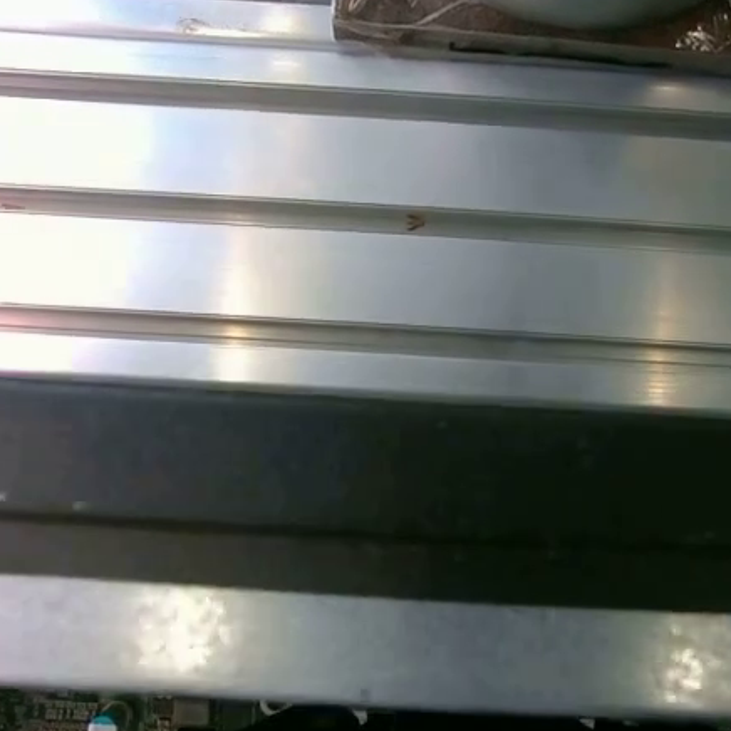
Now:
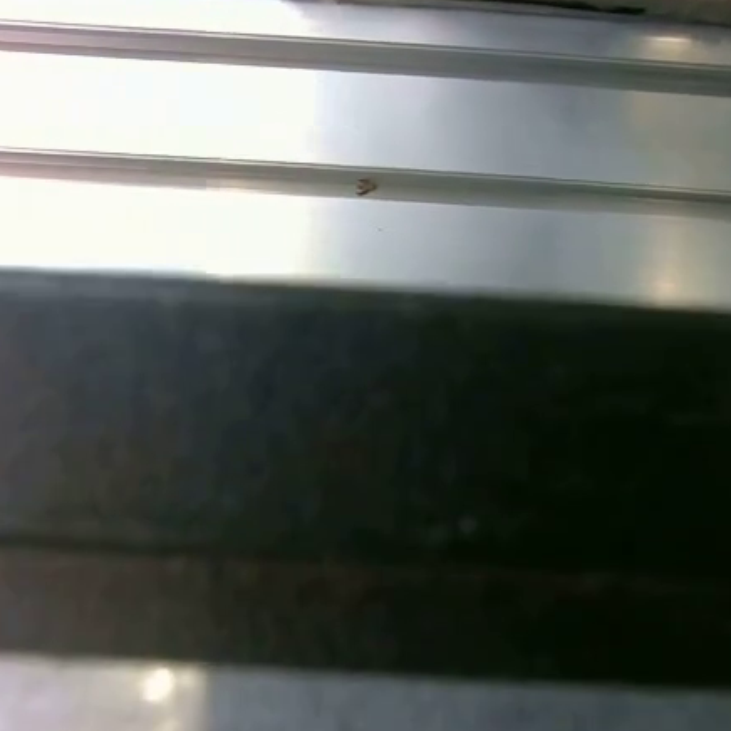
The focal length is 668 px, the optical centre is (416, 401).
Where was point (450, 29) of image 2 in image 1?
[489, 81]
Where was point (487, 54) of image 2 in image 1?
[523, 103]
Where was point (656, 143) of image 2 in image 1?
[677, 185]
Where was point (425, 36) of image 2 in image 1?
[466, 87]
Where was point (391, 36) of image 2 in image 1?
[436, 86]
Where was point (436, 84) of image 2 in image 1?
[476, 131]
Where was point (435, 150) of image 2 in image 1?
[475, 190]
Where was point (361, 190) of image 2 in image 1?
[410, 226]
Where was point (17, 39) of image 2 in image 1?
[98, 90]
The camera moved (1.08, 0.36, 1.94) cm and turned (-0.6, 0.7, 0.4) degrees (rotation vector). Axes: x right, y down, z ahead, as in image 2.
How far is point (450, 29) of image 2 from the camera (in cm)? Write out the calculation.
In image 1: (489, 81)
Lens distortion: small
Without the rotation = (489, 81) rotated by (0.6, -0.7, -0.4) degrees = (479, 72)
Shift in y = 72 - 29 = 43 px
Pixels from centre = 72 - 401 = -329 px
Depth = (focal length * move down - pixels from centre * move ahead) / shift = (668 * 0.36 - (-329) * 1.94) / 43 = (240.48 - (-638.26)) / 43 = 878.74 / 43 = 20.4 cm
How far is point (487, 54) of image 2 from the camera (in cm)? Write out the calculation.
In image 1: (523, 103)
Lens distortion: small
Without the rotation = (523, 103) rotated by (0.6, -0.7, -0.4) degrees = (513, 94)
Shift in y = 94 - 54 = 40 px
Pixels from centre = 94 - 401 = -307 px
Depth = (focal length * move down - pixels from centre * move ahead) / shift = (668 * 0.36 - (-307) * 1.94) / 40 = (240.48 - (-595.58)) / 40 = 836.06 / 40 = 20.9 cm
